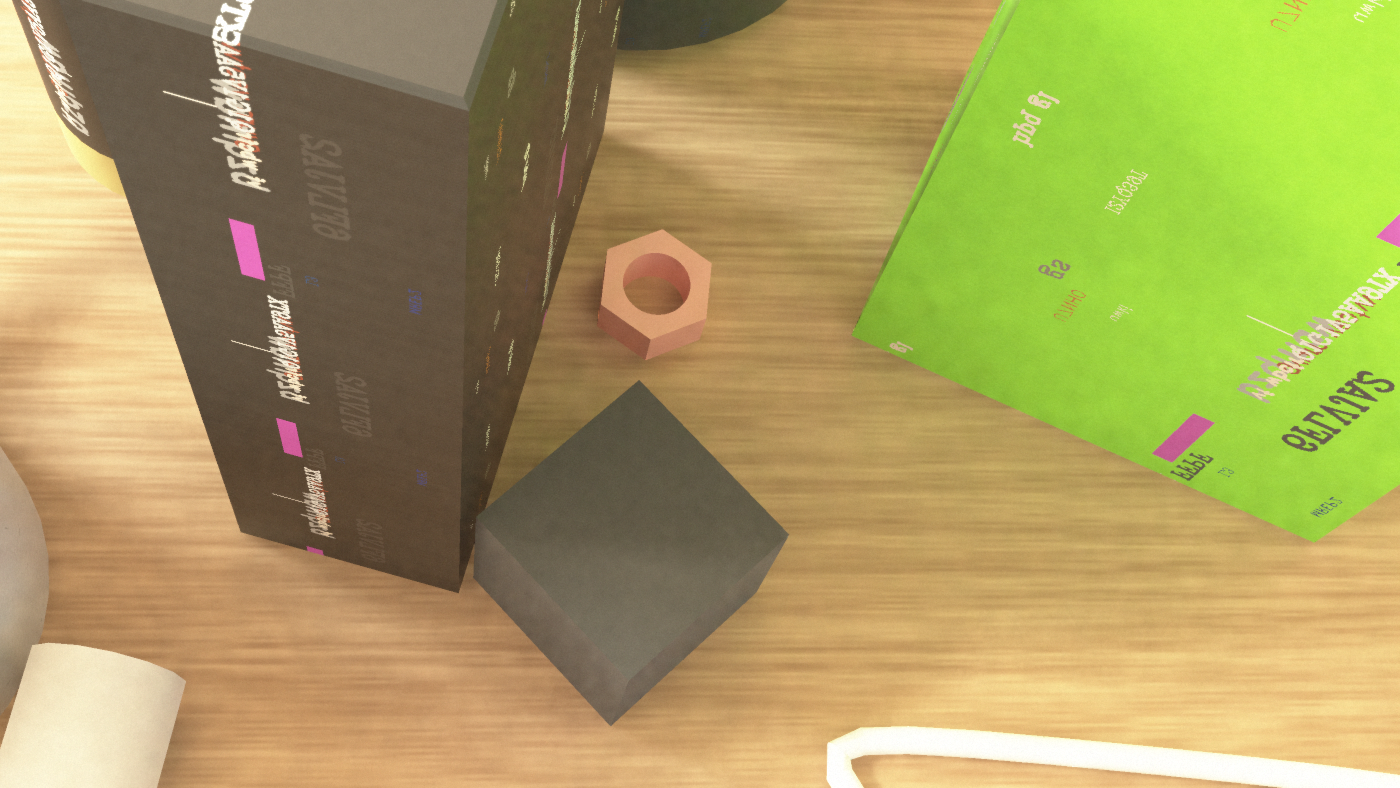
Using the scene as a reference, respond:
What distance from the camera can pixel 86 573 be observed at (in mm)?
324

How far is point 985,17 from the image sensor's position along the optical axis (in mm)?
387

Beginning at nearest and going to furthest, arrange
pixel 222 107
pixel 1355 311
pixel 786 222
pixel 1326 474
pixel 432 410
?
pixel 222 107, pixel 432 410, pixel 1355 311, pixel 1326 474, pixel 786 222

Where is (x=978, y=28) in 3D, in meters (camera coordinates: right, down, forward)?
(0.057, -0.074, 0.386)

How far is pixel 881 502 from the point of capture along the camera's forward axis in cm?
34.6

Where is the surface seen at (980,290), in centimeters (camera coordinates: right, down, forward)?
(4.8, -1.8, 32.2)

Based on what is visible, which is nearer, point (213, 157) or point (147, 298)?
point (213, 157)

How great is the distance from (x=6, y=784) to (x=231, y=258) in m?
0.11

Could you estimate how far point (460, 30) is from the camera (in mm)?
176

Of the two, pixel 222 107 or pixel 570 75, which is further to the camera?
pixel 570 75

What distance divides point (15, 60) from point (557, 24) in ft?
0.56

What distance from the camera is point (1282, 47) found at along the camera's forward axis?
9.39 inches

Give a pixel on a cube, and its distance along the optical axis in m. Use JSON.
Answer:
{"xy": [624, 551], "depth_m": 0.300}

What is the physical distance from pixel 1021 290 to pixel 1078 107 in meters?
0.06

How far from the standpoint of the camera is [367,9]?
17.6 cm

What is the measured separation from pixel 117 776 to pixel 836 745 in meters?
0.12

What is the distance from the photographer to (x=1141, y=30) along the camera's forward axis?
0.810 feet

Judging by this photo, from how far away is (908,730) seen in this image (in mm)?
327
